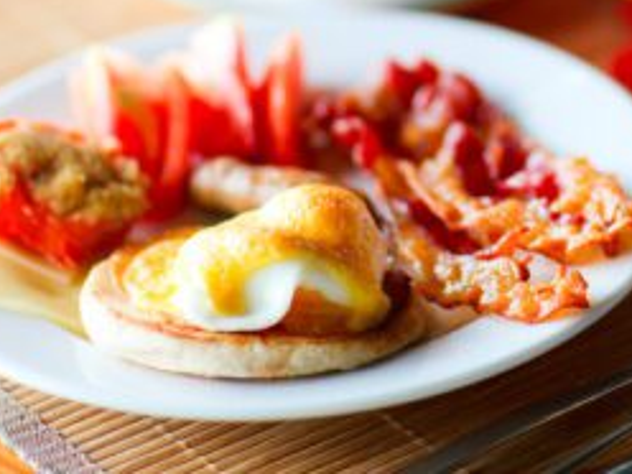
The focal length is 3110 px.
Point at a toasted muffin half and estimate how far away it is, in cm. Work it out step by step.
Position in the image: (233, 345)
Edges: (82, 322), (424, 335)
Size in pixels = √((424 - 82)² + (335 - 322)²) = 342 px
Real size ≈ 9.0 cm
Distance from the camera = focal length × real size / size in pixels = 3110 × 9.0 / 342 = 81.8 cm
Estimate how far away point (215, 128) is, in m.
0.925
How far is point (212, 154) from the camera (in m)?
0.923
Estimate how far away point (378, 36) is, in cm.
98.1
